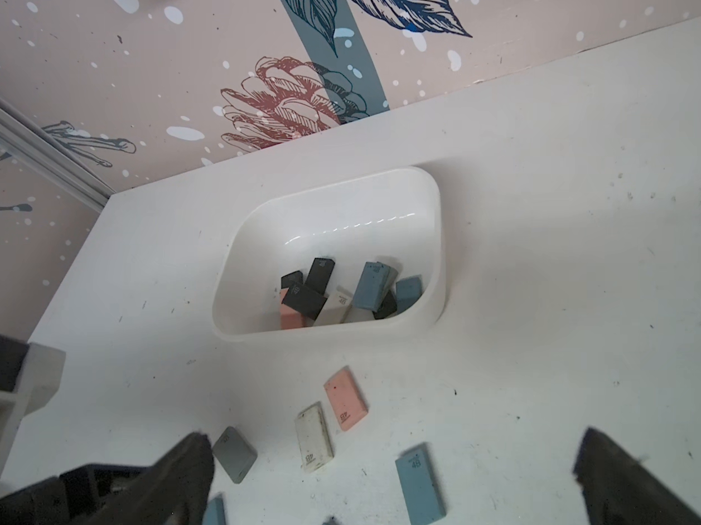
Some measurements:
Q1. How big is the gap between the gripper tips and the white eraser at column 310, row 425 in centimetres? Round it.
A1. ~28 cm

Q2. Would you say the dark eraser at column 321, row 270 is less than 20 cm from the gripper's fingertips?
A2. Nope

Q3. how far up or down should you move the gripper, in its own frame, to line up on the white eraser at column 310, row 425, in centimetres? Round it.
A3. Down by 21 cm

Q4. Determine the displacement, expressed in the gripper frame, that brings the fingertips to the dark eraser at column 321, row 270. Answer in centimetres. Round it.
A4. Left by 8 cm, then down by 13 cm, then forward by 30 cm

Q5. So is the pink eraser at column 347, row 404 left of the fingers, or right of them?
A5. Left

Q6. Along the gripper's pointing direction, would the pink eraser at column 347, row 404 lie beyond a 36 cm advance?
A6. Nope

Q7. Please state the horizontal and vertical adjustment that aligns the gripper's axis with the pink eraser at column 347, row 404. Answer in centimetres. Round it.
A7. Left by 4 cm, then down by 19 cm

